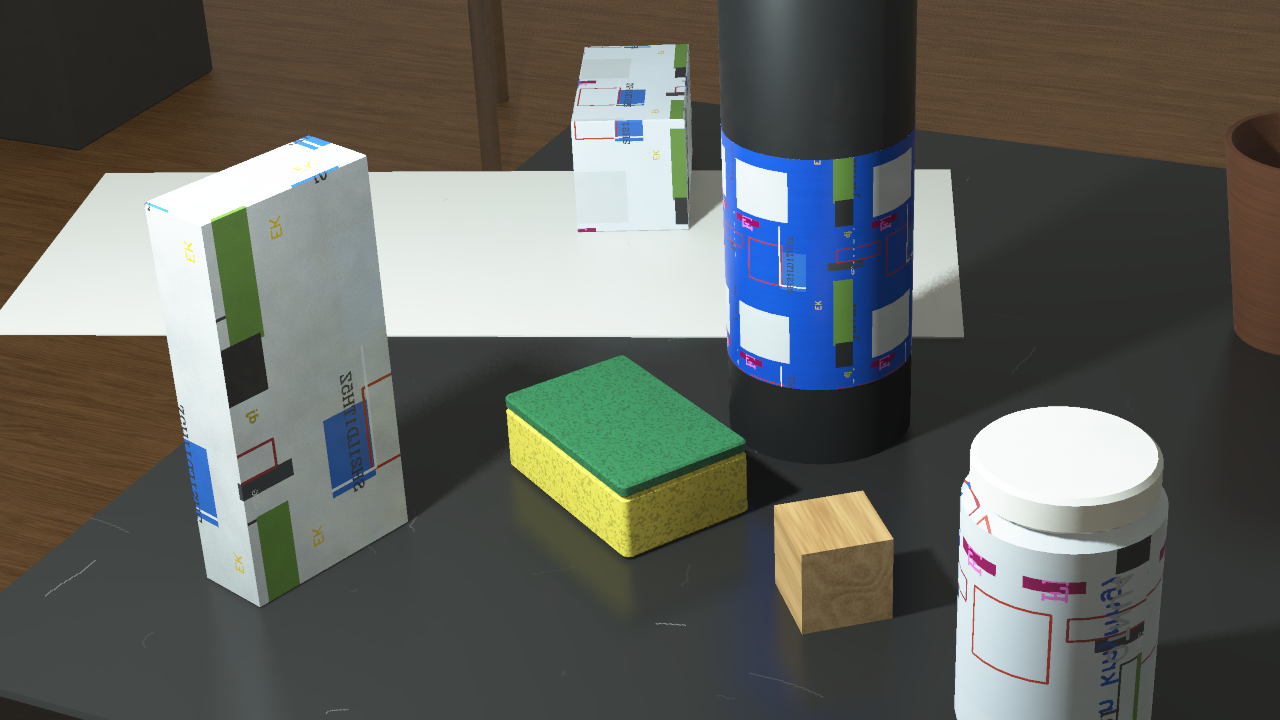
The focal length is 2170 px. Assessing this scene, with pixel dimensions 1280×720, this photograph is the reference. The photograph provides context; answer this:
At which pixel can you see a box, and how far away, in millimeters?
(633,138), 1225 millimeters

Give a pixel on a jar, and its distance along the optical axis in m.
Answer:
(1060, 569), 0.764 m

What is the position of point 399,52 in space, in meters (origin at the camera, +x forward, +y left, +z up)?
(3.588, 0.399, 0.510)

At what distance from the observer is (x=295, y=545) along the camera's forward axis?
3.080 feet

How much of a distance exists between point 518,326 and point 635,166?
137 millimetres

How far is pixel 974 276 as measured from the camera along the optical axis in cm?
118.4

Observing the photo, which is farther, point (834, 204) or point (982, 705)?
point (834, 204)

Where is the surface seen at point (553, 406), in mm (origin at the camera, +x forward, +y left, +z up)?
(1000, 40, -21)

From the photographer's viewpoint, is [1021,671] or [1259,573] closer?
[1021,671]

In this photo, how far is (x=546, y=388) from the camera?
1.016 m

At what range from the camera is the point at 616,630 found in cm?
90.8

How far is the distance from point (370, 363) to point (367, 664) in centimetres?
13.3

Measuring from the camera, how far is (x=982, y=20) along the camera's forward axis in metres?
3.598

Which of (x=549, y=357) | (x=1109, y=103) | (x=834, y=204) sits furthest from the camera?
(x=1109, y=103)

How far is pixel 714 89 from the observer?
11.081ft

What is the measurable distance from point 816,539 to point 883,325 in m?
0.142

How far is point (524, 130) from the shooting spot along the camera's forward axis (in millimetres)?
3264

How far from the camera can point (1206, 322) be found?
3.693 feet

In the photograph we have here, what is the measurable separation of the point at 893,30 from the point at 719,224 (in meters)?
0.339
